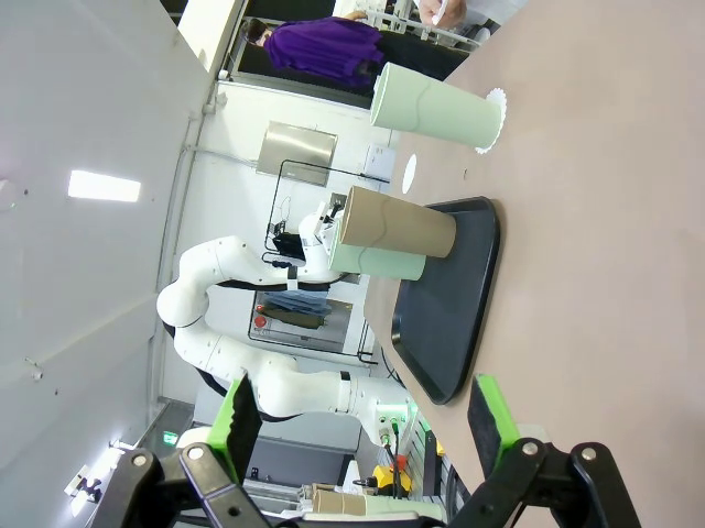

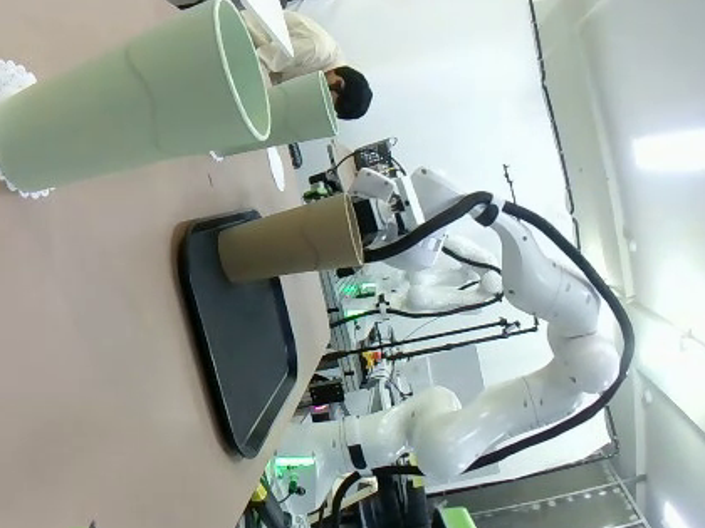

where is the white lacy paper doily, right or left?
left
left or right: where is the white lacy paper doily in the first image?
right
